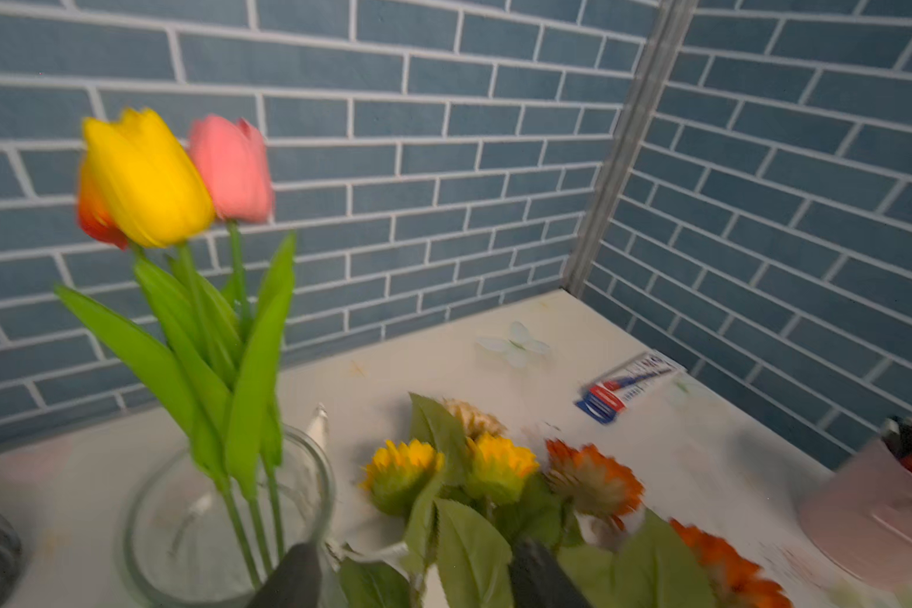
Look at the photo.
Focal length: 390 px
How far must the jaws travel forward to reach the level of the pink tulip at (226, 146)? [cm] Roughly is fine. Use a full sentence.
Only counting the approach direction, the pink tulip at (226, 146) is forward of the fingertip plane by 11cm.

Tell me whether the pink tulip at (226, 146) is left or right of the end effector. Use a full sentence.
In this image, the pink tulip at (226, 146) sits on the gripper's left.

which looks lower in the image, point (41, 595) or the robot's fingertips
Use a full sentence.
In the image, point (41, 595) appears lower than the robot's fingertips.

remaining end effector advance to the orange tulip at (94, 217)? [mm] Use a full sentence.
The gripper's remaining advance to be level with the orange tulip at (94, 217) is 93mm.

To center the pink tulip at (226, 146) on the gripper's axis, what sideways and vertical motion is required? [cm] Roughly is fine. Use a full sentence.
The sideways and vertical offset from the gripper's axis to the pink tulip at (226, 146) is 8cm left and 7cm up.

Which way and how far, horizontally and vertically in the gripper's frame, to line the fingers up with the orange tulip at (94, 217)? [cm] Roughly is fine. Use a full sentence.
The in-plane displacement from the gripper axis to the orange tulip at (94, 217) amounts to 13cm left and 5cm up.

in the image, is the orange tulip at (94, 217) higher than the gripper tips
Yes.

